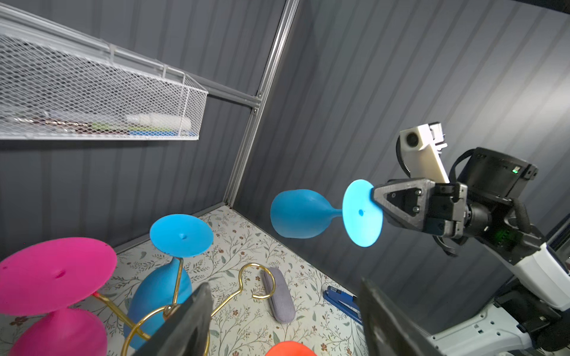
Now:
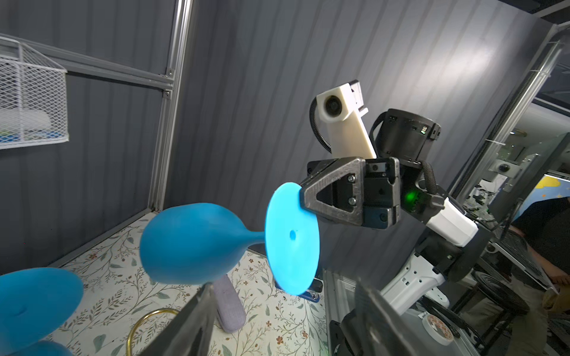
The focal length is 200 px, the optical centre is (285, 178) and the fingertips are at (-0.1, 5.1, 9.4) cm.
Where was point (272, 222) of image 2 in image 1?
[348, 202]
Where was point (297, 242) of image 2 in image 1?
[364, 218]
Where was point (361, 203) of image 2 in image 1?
[424, 213]
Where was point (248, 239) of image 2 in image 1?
[331, 213]
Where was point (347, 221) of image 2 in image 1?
[408, 222]
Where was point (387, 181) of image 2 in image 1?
[450, 199]
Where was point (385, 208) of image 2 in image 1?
[444, 220]
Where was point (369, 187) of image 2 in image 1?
[435, 203]
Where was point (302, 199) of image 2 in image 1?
[372, 194]
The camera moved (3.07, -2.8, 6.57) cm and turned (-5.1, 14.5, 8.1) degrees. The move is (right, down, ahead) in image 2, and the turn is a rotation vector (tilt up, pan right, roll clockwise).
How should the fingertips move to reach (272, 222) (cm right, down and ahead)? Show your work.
Match in image 1: (348, 202)
Lens distortion: small
Without the rotation = (348, 202) rotated by (5.1, -14.5, -8.1) degrees = (297, 178)
Disparity in y = 178 - 222 = -44 px
Pixels from centre = 178 - 178 = 0 px
Depth = (focal length * move down - pixels from centre * move ahead) / disparity = (200 * (-2.8) - 0 * 6.57) / (-44) = (-560 - 0) / (-44) = -560 / (-44) = 12.7 cm
Right of the camera ≈ -0.8 cm
Down from the camera ≈ 2.6 cm
From the fingertips = (right, down, depth) - fingertips = (-0.8, 2.6, 12.7) - (-0.1, 5.1, 9.4) = (-0.7, -2.5, 3.3) cm
Would closing now pinch that exact spot? no
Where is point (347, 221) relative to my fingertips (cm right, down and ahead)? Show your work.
Match in image 1: (408, 222)
Lens distortion: small
Without the rotation = (408, 222) rotated by (5.1, -14.5, -8.1) degrees = (349, 188)
Disparity in y = 188 - 221 = -33 px
Pixels from centre = 188 - 178 = 10 px
Depth = (focal length * move down - pixels from centre * move ahead) / disparity = (200 * (-2.8) - 10 * 6.57) / (-33) = (-560 - 65.7) / (-33) = -625.7 / (-33) = 19.0 cm
Right of the camera ≈ 5.9 cm
Down from the camera ≈ 3.8 cm
From the fingertips = (right, down, depth) - fingertips = (5.9, 3.8, 19.0) - (-0.1, 5.1, 9.4) = (6.0, -1.3, 9.6) cm
Would closing now pinch that exact spot? no
